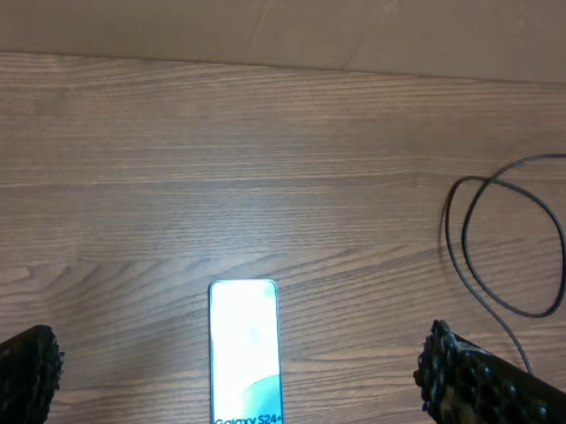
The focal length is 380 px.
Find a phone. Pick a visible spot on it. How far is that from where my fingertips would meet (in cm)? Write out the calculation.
Where the fingertips would meet: at (242, 348), depth ≈ 9.5 cm
Phone: at (243, 322), depth ≈ 41.8 cm
Ahead = object depth - fingertip depth = 41.8 - 9.5 = 32.3 cm
Right of the fingertips ≈ -0.2 cm
Down from the fingertips ≈ 8.6 cm
Straight-line distance = √(ahead² + right² + down²) = √(32.3² + (-0.2)² + 8.6²) = 33.4 cm
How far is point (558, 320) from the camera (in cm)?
52.1
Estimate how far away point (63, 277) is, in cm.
39.7
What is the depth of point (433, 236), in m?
0.511
